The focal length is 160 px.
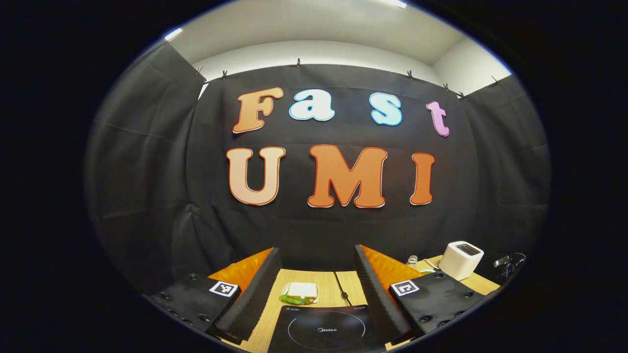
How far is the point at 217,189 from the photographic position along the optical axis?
70.1cm

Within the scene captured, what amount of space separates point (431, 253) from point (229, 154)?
4.143 ft

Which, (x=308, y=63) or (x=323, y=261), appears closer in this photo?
(x=323, y=261)

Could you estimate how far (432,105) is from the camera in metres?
0.701

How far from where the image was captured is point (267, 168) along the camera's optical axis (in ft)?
2.237

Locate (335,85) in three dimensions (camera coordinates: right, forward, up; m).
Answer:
(0.132, 0.764, 0.622)

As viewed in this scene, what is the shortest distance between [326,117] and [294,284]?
844 millimetres

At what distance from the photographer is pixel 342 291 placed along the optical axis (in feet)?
1.442

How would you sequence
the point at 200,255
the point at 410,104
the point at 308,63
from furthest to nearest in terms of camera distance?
the point at 308,63
the point at 410,104
the point at 200,255

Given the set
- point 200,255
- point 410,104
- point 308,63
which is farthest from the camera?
point 308,63

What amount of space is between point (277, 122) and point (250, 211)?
508mm

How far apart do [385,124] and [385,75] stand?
0.524m

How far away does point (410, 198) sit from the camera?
633 mm

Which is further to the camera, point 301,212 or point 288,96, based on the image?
point 288,96

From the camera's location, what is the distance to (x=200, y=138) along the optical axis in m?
0.697

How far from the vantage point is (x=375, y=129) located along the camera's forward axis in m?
0.688

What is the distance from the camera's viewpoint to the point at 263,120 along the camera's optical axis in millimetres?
728

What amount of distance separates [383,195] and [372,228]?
0.573ft

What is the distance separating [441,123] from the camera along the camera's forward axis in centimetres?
67.7

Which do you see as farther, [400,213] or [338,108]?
[338,108]

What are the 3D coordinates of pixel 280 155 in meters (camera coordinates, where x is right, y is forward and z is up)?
(-0.148, 0.684, 0.117)

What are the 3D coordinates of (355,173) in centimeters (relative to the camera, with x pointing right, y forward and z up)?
(18.3, 65.8, 2.2)

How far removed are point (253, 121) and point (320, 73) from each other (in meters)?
0.567
